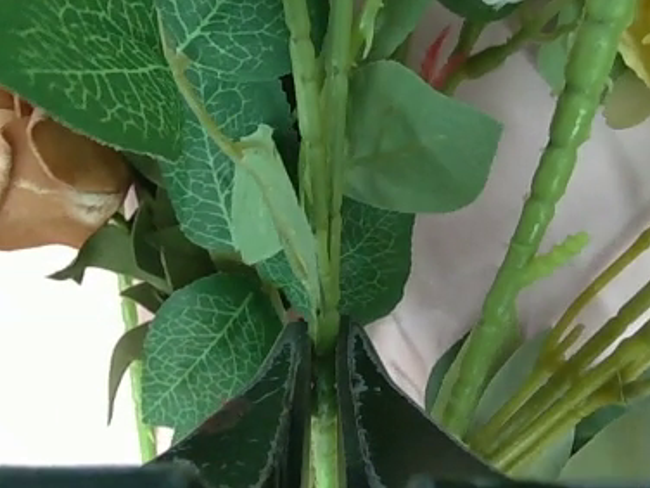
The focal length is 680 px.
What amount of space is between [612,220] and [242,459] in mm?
105

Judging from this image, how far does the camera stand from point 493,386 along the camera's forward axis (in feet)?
0.506

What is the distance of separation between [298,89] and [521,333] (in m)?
0.080

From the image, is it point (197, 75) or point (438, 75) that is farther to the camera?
point (438, 75)

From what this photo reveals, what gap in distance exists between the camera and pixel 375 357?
122mm

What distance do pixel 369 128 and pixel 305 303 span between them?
0.040 metres

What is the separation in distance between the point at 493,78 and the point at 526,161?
0.066ft

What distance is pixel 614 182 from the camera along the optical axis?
0.145 metres

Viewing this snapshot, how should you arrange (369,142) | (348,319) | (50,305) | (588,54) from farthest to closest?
(50,305) > (348,319) > (369,142) > (588,54)

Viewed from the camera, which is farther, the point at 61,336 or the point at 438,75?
the point at 61,336

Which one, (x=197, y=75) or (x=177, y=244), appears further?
(x=177, y=244)

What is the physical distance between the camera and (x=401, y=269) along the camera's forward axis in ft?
0.487

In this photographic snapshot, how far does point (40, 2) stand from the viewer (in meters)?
0.110

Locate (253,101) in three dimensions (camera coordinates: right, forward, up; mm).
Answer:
(-14, 131, 27)

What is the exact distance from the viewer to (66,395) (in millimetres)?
239

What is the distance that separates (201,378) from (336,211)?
0.174ft

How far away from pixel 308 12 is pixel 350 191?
3.4 centimetres

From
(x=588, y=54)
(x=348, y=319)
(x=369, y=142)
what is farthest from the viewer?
(x=348, y=319)

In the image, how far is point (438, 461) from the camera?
7.7cm

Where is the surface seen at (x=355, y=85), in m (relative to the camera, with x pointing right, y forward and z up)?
(0.006, 0.123, 0.029)

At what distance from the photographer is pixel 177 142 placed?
135 millimetres

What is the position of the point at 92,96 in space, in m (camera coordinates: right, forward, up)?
(-0.040, 0.118, 0.026)

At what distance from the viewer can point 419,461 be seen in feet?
0.252
